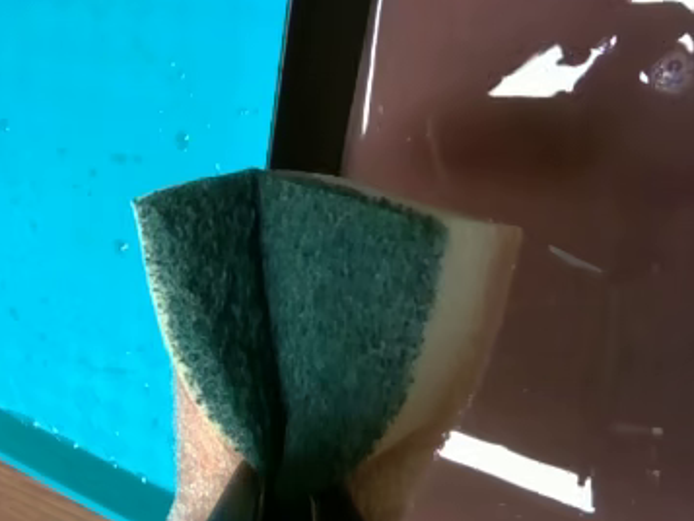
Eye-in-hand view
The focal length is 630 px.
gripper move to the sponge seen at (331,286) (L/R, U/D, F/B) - right by 1 cm, up by 3 cm, forward by 1 cm
